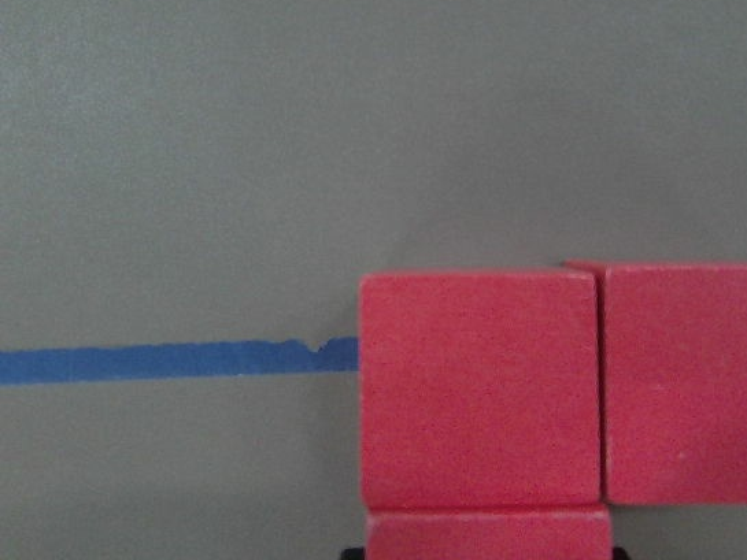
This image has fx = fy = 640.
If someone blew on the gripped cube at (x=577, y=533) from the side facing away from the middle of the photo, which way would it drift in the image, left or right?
left
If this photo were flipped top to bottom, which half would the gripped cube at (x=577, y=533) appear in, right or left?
right
